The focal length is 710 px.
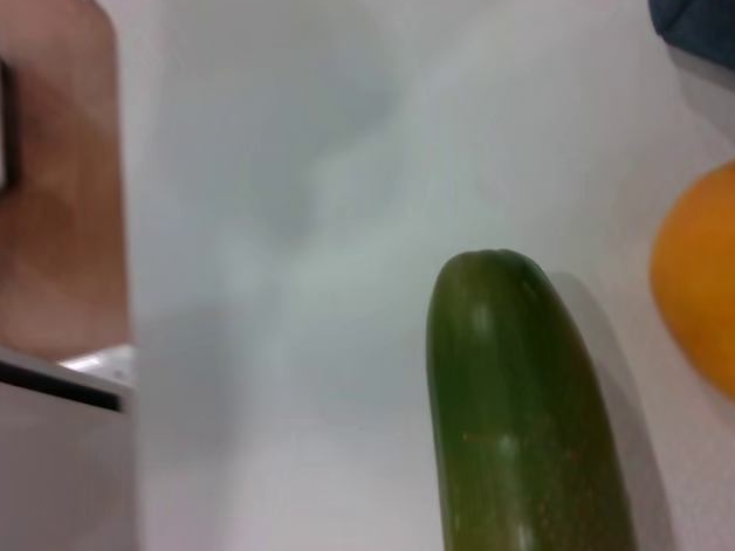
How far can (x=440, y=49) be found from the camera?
0.936ft

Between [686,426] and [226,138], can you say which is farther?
[226,138]

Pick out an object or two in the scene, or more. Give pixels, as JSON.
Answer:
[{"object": "cucumber", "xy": [517, 403]}, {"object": "pear", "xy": [703, 275]}]

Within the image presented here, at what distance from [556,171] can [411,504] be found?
13.0 cm

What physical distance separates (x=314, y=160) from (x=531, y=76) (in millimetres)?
94

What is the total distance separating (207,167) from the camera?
0.320 meters

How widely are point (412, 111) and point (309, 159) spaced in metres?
0.048

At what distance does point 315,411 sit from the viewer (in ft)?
0.902

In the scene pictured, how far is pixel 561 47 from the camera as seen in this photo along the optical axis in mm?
266

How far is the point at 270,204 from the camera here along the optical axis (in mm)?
304

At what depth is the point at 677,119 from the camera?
246mm

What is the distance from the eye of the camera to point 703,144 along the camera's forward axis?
0.788ft

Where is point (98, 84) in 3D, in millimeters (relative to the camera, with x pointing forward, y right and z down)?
(1587, -594, -422)

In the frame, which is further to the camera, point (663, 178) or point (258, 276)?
point (258, 276)

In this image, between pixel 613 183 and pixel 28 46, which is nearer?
pixel 613 183

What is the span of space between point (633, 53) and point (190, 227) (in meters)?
0.194

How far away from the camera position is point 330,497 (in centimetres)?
26.4

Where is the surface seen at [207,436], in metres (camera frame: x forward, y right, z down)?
(0.289, -0.065, 0.066)
